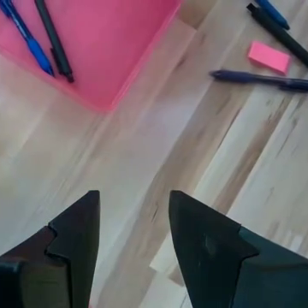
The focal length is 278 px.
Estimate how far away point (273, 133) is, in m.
0.310
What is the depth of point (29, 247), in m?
0.064
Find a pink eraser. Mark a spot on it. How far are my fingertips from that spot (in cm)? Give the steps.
Where the fingertips would meet: pixel (139, 205), depth ≈ 11.0 cm
Pink eraser: pixel (269, 58), depth ≈ 30.9 cm
Forward = object depth - fingertip depth = 30.9 - 11.0 = 19.9 cm
Right of the fingertips ≈ 16.5 cm
Down from the fingertips ≈ -12.9 cm
Straight-line distance = sqrt(forward^2 + right^2 + down^2) = sqrt(19.9^2 + 16.5^2 + (-12.9)^2) = 28.9 cm
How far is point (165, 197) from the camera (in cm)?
29.9
